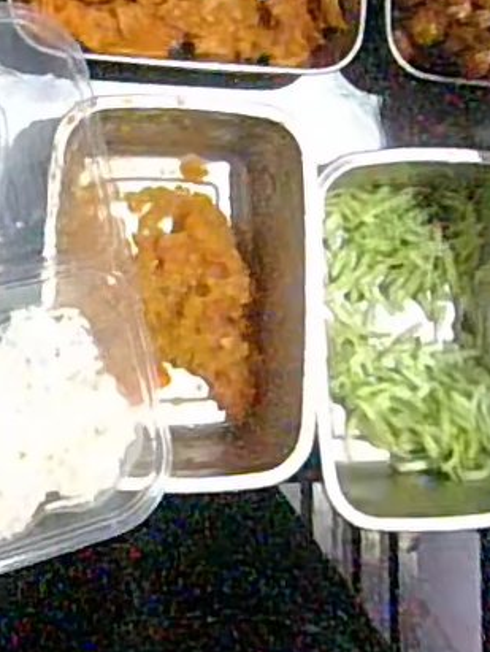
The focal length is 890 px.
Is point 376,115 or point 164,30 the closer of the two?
point 164,30

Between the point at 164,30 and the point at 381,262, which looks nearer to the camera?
the point at 164,30

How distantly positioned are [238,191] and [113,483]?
204mm

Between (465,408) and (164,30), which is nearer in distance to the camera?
(164,30)

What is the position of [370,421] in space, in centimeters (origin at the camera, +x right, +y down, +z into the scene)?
(6.8, 5.1, 51.9)

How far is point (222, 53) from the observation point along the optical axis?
488mm

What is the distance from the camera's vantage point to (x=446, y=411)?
0.526 meters

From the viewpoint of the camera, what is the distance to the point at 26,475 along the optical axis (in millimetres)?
344

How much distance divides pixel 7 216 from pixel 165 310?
10.1 centimetres

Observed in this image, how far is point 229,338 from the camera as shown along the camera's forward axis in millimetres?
492

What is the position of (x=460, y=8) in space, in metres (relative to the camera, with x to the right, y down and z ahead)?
(0.120, -0.178, 0.492)

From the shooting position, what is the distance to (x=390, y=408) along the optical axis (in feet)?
1.712

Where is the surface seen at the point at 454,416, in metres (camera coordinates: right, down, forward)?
(0.114, 0.048, 0.524)

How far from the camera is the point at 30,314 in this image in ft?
1.195

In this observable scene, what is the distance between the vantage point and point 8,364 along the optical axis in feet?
1.142

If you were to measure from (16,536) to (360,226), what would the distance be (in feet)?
0.895

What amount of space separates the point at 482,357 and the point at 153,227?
0.203 m

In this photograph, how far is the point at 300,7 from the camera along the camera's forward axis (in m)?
0.487

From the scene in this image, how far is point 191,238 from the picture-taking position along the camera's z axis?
49.1 centimetres

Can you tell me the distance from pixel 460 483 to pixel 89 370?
245 millimetres

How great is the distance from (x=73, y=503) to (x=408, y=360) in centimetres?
25.0
